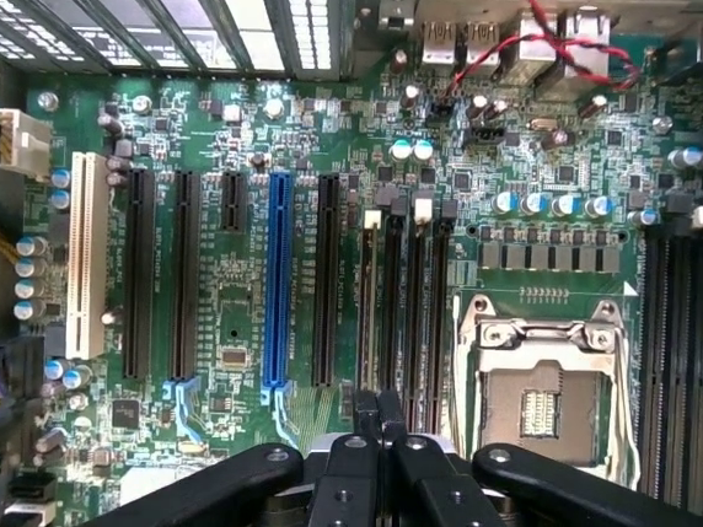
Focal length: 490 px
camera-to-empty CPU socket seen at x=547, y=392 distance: 211 mm
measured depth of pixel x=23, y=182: 207 mm
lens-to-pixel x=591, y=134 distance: 215 mm
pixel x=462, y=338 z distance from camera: 210 mm
